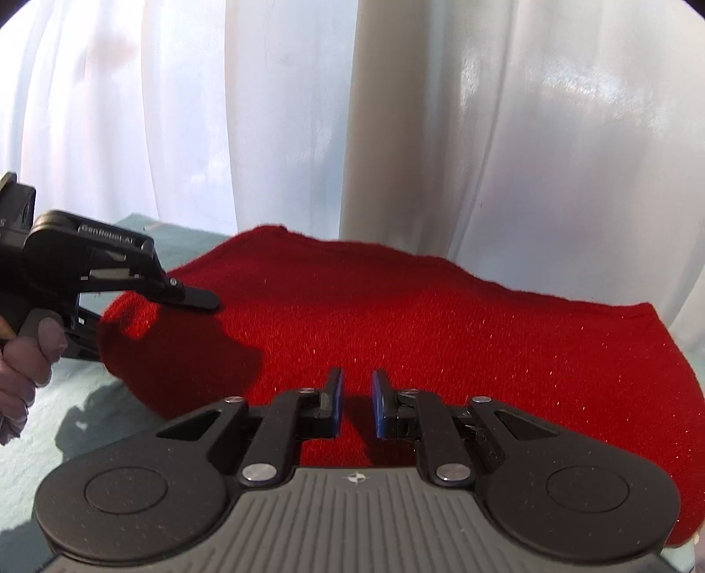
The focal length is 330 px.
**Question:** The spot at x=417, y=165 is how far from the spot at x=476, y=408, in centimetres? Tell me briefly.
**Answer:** The distance of the spot at x=476, y=408 from the spot at x=417, y=165 is about 31.6 centimetres.

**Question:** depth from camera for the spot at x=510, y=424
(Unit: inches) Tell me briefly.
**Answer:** The depth of the spot at x=510, y=424 is 3.0 inches.

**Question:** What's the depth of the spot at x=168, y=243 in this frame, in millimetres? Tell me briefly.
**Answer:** The depth of the spot at x=168, y=243 is 421 millimetres.

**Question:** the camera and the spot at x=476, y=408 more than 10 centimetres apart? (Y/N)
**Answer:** N.

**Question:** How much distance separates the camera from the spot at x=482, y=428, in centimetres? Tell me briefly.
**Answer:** The spot at x=482, y=428 is at a depth of 7.6 centimetres.

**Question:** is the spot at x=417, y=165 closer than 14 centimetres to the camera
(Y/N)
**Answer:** N.

